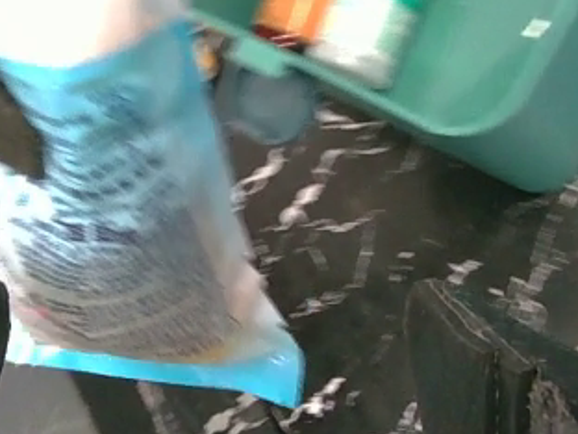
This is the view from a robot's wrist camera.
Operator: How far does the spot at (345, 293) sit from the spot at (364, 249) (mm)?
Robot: My estimate is 26 millimeters.
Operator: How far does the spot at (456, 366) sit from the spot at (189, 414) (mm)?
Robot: My estimate is 348 millimeters.
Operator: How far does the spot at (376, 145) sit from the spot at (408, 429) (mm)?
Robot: My estimate is 150 millimeters.
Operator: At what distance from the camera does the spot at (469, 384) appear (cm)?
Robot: Looks like 11.1 centimeters.
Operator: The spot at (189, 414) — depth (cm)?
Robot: Close to 44.0 centimeters.
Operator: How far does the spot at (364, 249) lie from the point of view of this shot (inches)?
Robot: It's about 15.6 inches away.
